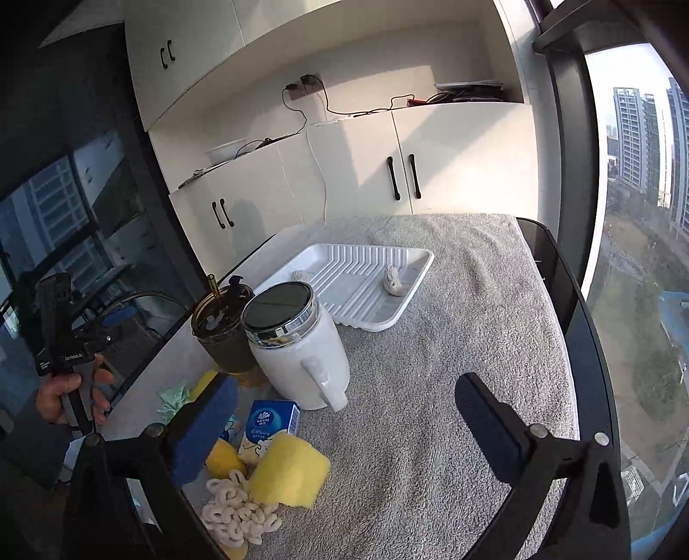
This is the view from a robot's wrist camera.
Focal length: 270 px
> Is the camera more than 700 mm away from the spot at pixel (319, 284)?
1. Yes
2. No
2. No
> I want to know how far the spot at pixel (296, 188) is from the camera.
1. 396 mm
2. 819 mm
2. 819 mm
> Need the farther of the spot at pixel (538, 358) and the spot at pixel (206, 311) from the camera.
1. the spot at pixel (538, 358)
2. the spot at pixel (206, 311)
2. the spot at pixel (206, 311)
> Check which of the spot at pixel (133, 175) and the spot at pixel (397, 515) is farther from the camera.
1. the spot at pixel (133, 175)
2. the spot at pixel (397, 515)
1. the spot at pixel (133, 175)
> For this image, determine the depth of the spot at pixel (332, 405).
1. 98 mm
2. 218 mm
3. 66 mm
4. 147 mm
2. 218 mm
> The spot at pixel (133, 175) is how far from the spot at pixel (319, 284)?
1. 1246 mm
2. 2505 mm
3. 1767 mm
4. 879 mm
1. 1246 mm
